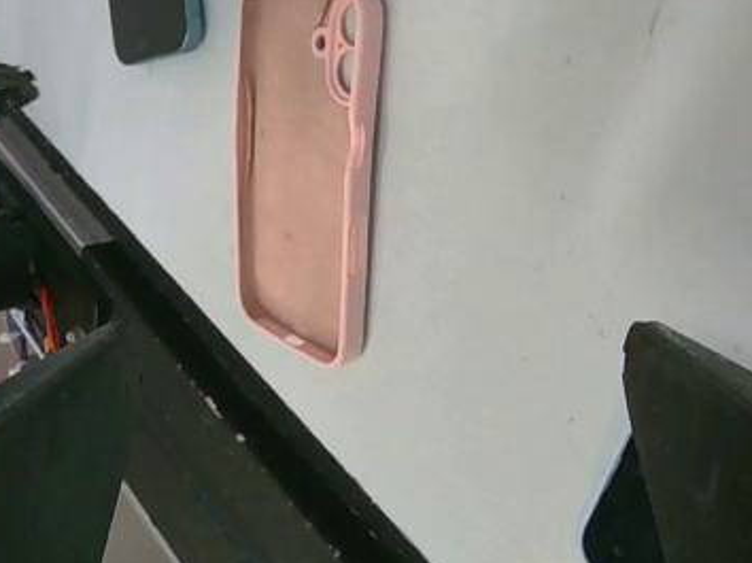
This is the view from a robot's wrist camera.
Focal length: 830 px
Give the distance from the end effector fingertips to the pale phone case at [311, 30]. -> The gap is 0.197 metres.
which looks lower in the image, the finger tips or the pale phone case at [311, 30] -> The finger tips are lower in the image.
